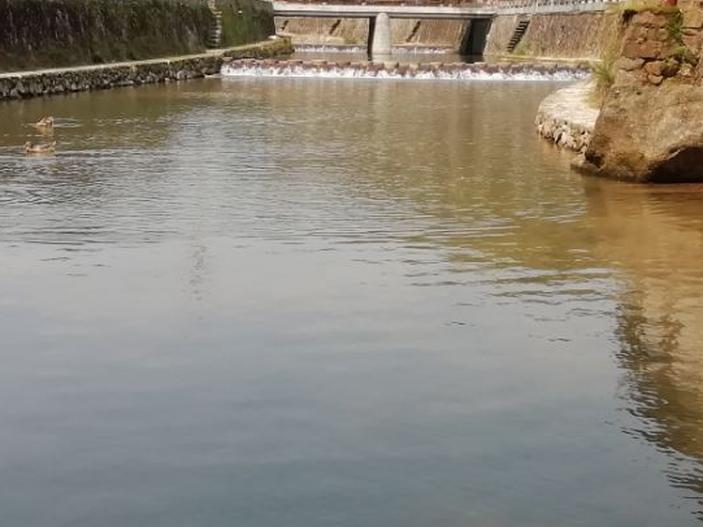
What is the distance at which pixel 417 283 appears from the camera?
9.50 metres

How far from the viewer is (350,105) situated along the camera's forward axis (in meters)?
29.8

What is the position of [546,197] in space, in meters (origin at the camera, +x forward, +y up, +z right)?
(13.97, 0.84, 2.49)

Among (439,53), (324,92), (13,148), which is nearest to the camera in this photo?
(13,148)

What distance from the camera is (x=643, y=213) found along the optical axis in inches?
505

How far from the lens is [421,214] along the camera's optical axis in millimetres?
12812

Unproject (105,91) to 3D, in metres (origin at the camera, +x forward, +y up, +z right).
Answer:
(33.34, 5.22, -7.42)

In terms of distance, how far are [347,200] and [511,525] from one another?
29.6 ft

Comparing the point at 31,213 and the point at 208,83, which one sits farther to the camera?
the point at 208,83

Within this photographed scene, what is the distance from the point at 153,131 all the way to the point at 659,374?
53.5ft

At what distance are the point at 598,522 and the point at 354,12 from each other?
62075 millimetres

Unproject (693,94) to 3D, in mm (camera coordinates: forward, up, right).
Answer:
(14364, 2254, 4552)

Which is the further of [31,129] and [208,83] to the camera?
[208,83]

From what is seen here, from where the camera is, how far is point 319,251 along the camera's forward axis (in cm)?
1073

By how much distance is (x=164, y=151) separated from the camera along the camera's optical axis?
18737 mm

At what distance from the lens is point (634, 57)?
15318 millimetres

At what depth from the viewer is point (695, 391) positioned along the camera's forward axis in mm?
6751

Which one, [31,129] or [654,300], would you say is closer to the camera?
[654,300]

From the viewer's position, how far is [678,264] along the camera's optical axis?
10209 mm

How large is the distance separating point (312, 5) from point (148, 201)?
54.2 m

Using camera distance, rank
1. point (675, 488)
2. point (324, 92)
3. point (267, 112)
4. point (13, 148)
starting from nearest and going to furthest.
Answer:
1. point (675, 488)
2. point (13, 148)
3. point (267, 112)
4. point (324, 92)

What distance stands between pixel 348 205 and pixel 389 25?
184 feet

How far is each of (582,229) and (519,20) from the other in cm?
5723
